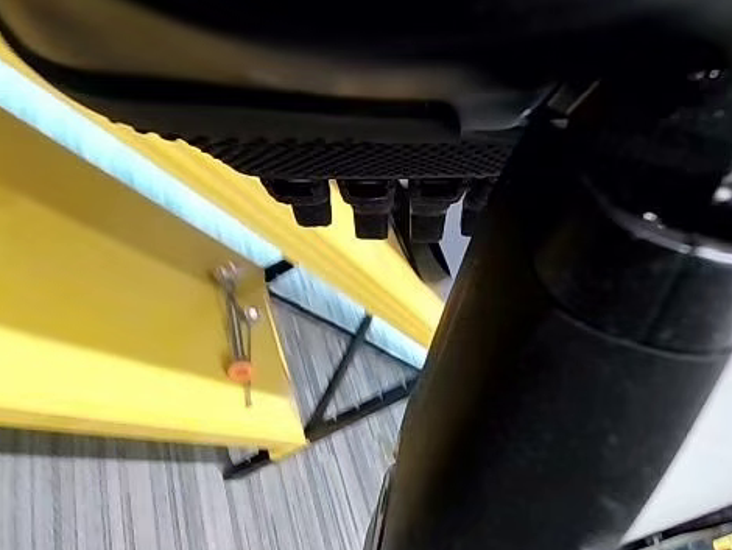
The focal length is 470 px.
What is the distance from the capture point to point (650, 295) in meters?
0.06

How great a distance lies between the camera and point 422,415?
8.2 centimetres

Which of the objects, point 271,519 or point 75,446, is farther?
point 271,519

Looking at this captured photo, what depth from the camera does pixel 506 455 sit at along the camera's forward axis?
2.81 inches

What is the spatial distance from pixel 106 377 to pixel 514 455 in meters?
0.69

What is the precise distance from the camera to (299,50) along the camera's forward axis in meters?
0.06

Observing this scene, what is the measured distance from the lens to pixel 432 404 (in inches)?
3.11

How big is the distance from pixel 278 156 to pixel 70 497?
816mm

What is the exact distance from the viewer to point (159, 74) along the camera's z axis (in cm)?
6.2

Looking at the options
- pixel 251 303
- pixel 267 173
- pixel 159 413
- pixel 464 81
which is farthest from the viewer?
pixel 251 303

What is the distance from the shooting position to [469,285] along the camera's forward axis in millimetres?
70

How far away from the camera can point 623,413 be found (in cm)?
6.3

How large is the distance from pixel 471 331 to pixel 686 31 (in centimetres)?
4.5

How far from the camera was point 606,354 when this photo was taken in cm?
5.9

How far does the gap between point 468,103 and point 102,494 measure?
0.89 meters

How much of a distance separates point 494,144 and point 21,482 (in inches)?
31.98

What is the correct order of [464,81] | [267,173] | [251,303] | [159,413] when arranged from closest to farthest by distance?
1. [464,81]
2. [267,173]
3. [159,413]
4. [251,303]

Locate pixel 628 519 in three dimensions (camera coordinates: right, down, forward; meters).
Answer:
(0.042, 0.039, 0.073)

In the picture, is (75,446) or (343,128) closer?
(343,128)

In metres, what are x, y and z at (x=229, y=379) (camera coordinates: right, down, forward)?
(-0.240, 0.186, 0.871)

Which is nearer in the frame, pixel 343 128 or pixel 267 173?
pixel 343 128

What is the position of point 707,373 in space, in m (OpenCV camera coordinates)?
(0.045, 0.013, 0.060)

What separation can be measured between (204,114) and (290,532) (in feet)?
3.97
